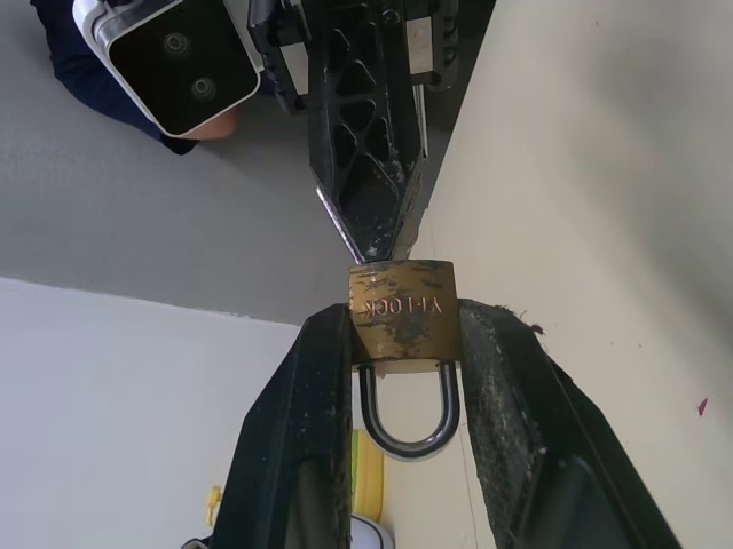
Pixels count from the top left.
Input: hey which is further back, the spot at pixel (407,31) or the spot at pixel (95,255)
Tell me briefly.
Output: The spot at pixel (95,255), by depth.
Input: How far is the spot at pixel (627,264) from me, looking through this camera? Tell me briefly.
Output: It's 0.221 metres away.
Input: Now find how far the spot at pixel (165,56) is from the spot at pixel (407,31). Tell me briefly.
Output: My estimate is 0.075 metres.
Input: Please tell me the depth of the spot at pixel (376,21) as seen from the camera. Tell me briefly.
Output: 0.119 metres.
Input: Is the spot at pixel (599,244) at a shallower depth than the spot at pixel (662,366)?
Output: No
